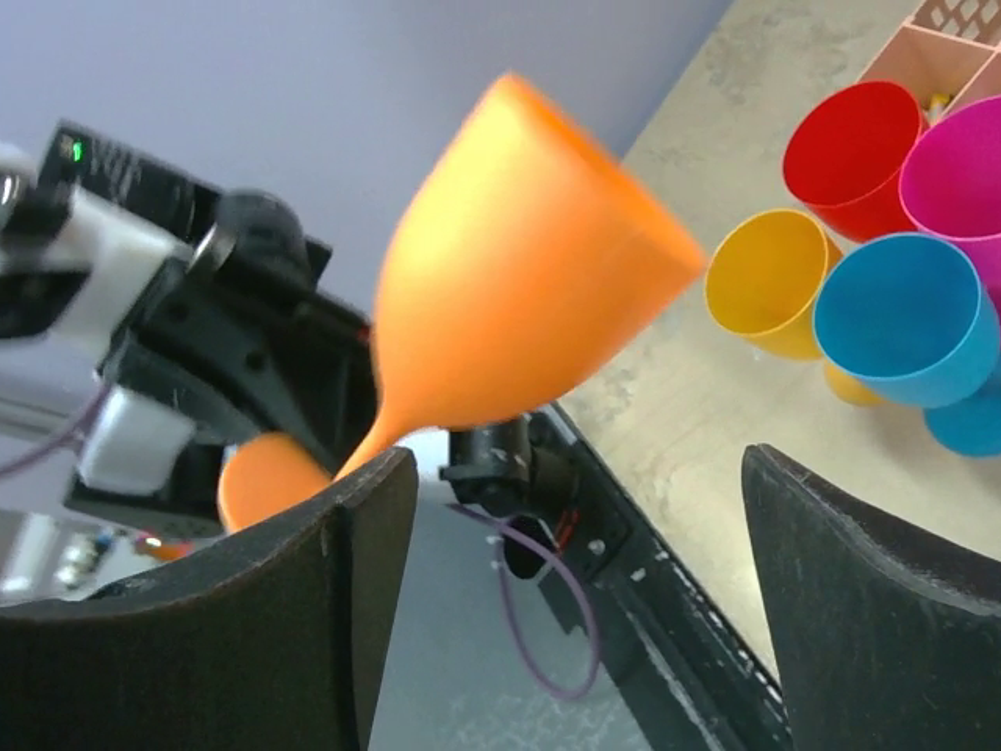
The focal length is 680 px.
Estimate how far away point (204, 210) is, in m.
0.339
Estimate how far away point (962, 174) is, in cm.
36.6
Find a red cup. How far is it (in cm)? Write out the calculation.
Pixel: (853, 149)
Endpoints: (843, 237), (860, 81)
Size in the image = √((860 − 843)² + (237 − 81)²) = 157 px
True size ≈ 9.1 cm
Distance from the camera = focal length × true size / size in the image = 680 × 9.1 / 157 = 39.4 cm
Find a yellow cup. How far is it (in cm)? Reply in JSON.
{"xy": [770, 274], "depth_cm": 45.0}
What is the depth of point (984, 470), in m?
0.438
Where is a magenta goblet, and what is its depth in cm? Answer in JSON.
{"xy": [998, 174], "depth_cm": 36.1}
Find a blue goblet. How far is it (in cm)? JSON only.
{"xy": [906, 321], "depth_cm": 38.0}
